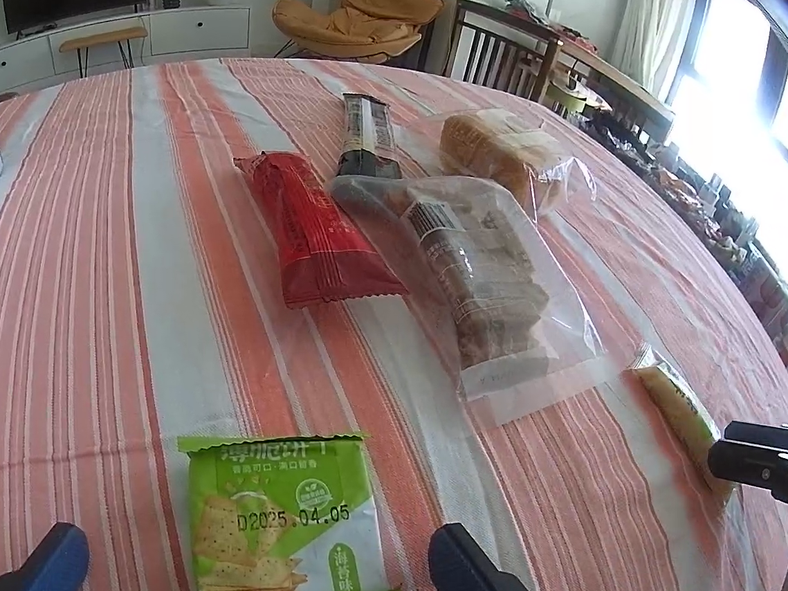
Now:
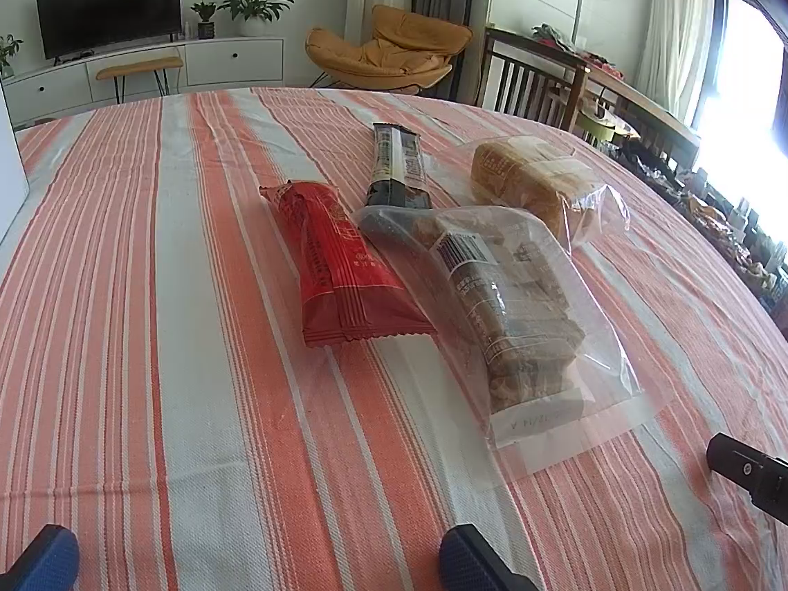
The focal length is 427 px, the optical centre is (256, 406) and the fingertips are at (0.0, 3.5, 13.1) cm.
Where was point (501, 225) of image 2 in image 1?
[470, 194]
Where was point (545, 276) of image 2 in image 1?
[511, 242]
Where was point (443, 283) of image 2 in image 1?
[414, 249]
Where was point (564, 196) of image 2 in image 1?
[530, 168]
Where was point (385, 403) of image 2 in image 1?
[360, 359]
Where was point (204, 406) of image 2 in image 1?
[192, 368]
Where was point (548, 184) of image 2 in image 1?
[515, 156]
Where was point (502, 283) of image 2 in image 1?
[470, 249]
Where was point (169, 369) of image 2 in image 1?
[155, 334]
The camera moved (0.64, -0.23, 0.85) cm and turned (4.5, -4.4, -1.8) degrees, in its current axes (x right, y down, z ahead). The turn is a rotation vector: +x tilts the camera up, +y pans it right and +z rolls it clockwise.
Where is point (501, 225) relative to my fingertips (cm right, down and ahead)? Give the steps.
Same point in image 1: (470, 194)
Lens distortion: too large to triangulate
Depth by eye ~ 15.5 cm
Right of the camera ~ 11.0 cm
Down from the camera ~ -8.1 cm
Offset = (right, down, depth) - fingertips = (11.0, -8.1, 15.5) - (0.0, 3.5, 13.1) = (11.0, -11.6, 2.4) cm
Would the fingertips close on that exact spot? no
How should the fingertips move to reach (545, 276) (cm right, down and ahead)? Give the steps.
Same point in image 1: (511, 242)
Lens distortion: too large to triangulate
Depth by eye ~ 14.1 cm
Right of the camera ~ 12.0 cm
Down from the camera ~ -5.4 cm
Offset = (right, down, depth) - fingertips = (12.0, -5.4, 14.1) - (0.0, 3.5, 13.1) = (12.0, -8.9, 1.0) cm
Would the fingertips close on that exact spot? no
